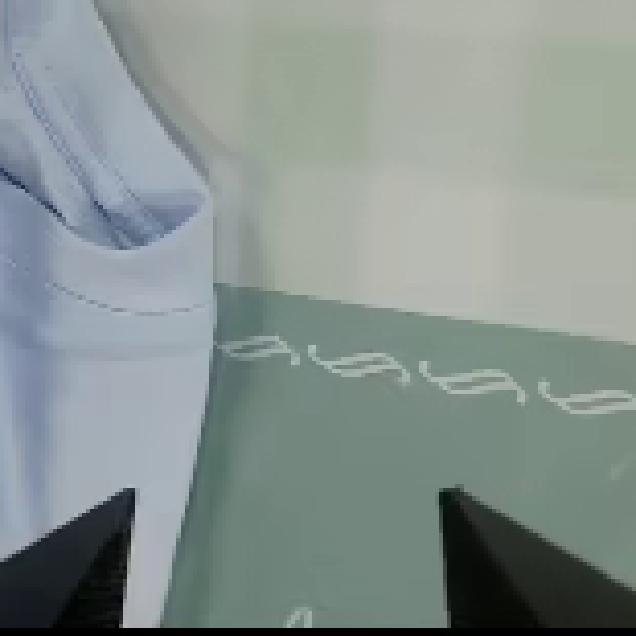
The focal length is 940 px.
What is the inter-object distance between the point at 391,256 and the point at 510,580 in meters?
0.14

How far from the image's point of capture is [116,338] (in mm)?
316

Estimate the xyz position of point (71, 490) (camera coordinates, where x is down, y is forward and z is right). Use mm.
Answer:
(62, 335, -89)

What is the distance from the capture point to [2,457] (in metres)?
0.34

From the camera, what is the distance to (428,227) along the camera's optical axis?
280mm

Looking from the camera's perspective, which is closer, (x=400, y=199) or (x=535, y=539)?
(x=535, y=539)

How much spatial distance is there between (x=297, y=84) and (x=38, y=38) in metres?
0.09

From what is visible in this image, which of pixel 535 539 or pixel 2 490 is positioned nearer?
pixel 535 539

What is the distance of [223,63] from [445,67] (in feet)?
0.22

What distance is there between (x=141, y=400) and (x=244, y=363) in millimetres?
40

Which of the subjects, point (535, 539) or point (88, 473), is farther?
point (88, 473)

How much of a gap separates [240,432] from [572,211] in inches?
5.10

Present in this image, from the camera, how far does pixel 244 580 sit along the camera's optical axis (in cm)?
33.7

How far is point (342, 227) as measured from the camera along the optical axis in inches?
11.29

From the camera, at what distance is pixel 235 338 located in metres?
0.31

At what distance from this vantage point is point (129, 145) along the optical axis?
298 millimetres

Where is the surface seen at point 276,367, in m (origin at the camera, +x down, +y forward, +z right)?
(0.016, 0.306, -0.013)

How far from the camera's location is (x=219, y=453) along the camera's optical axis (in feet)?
1.06

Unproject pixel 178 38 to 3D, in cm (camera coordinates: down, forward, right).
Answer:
(-8.4, 28.3, -4.2)

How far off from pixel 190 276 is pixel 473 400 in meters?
0.10

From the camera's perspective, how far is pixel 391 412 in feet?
0.98
